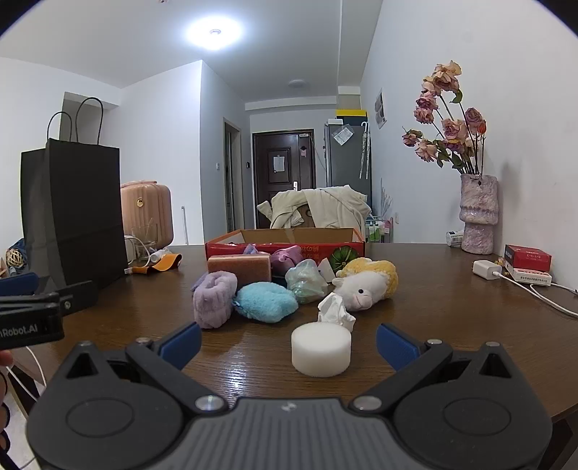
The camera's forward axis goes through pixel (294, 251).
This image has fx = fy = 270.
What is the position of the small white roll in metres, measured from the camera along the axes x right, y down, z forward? (0.025, 0.075, 0.225)
